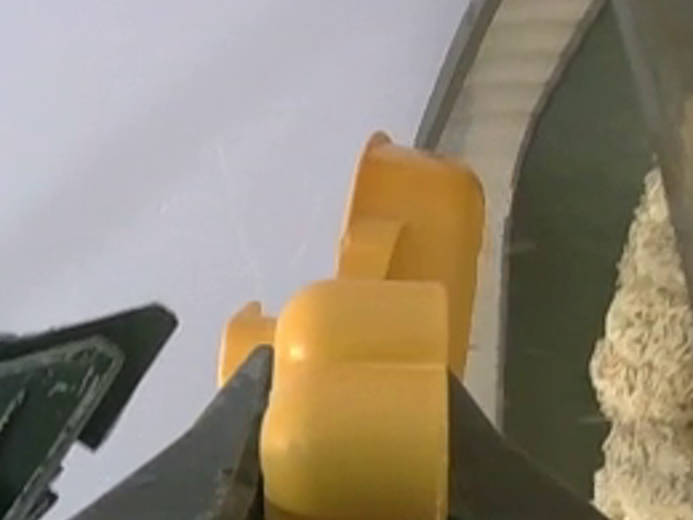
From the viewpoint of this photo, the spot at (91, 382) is 0.393 m away.
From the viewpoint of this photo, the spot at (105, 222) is 0.887 m away.
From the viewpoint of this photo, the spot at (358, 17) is 0.935 m away.
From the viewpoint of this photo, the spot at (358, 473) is 0.091 m away.
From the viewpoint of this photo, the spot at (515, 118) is 0.417 m away.
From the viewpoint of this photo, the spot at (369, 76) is 0.932 m away.
